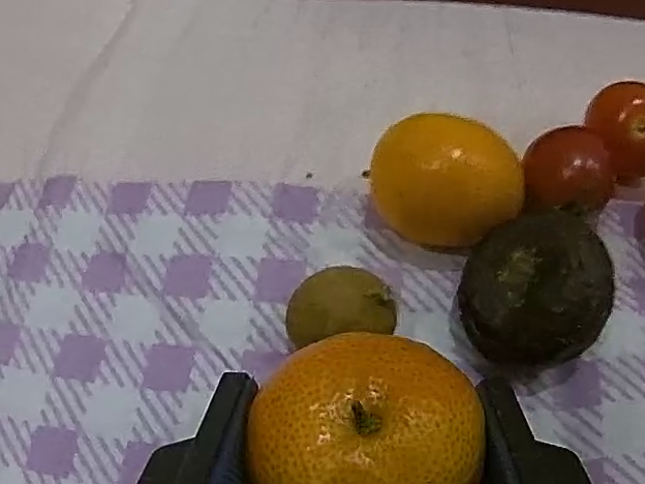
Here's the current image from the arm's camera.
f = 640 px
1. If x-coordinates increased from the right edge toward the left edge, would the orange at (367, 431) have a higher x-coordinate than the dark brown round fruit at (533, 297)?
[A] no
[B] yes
[B] yes
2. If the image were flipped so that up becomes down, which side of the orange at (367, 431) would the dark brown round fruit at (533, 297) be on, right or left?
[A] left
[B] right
[B] right
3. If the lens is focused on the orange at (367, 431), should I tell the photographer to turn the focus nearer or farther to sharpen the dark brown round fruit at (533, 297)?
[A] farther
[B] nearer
[A] farther
